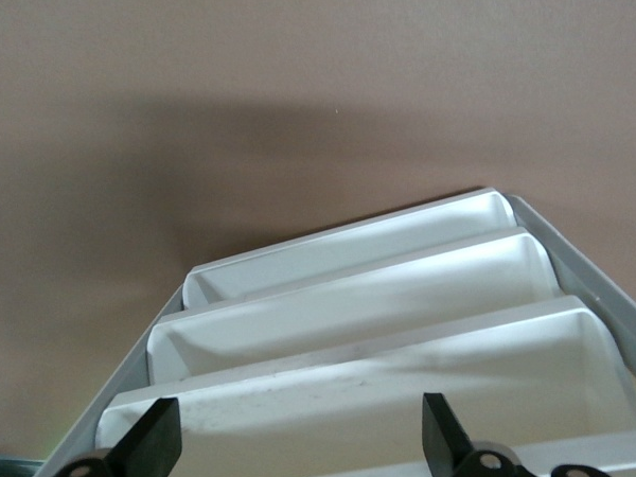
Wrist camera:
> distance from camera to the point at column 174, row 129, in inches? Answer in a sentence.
Seen from the camera, the point at column 174, row 129 lies at a depth of 12.2 in.
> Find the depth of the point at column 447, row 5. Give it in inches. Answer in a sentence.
The point at column 447, row 5 is at a depth of 10.3 in.
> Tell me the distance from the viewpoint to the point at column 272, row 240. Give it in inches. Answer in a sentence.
The point at column 272, row 240 sits 13.5 in from the camera.
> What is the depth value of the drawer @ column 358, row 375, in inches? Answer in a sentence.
Looking through the camera, the drawer @ column 358, row 375 is about 7.8 in away.
